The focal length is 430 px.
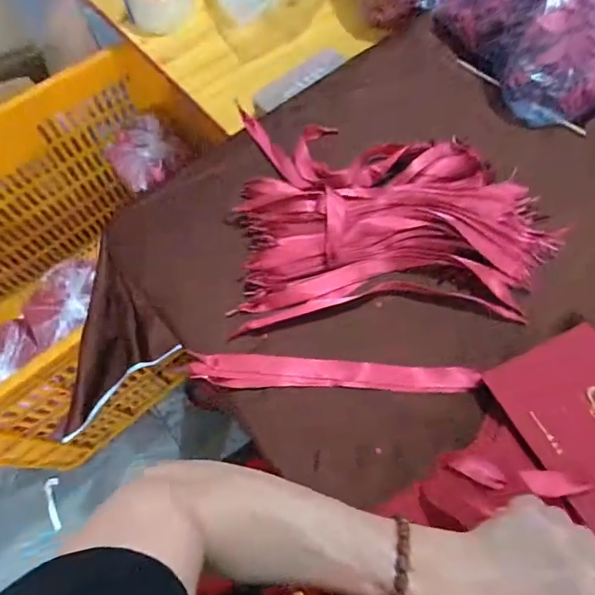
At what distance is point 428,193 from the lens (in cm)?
47.8

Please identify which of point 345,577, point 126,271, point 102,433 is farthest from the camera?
point 102,433

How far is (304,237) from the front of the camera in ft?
1.484

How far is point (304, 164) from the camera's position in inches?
20.52

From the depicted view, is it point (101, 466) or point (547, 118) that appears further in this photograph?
point (101, 466)

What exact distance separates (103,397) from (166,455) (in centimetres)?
31.6

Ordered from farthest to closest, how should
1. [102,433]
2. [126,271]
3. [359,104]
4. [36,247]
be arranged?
[36,247], [102,433], [359,104], [126,271]

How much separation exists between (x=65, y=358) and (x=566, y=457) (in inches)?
26.31

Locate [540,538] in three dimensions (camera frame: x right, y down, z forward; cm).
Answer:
(14.7, 14.6, 26.1)

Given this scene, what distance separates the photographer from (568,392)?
513 mm

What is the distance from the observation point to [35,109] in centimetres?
80.3

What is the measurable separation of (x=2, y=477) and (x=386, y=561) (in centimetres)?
92.6

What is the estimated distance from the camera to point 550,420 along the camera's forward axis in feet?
1.811

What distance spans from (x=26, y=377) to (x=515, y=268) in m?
0.609

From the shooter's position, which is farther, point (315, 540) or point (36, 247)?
point (36, 247)

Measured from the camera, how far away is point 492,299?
0.461 metres

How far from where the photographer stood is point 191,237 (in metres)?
0.567

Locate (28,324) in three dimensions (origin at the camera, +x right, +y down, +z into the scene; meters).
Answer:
(-0.466, 0.048, 0.746)

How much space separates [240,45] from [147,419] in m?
0.753

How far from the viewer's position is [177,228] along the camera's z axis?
55.7cm

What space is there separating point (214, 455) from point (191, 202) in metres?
0.582

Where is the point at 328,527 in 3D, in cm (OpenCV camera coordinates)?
(1.9, 14.6, 27.3)

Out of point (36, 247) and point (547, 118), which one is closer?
point (547, 118)
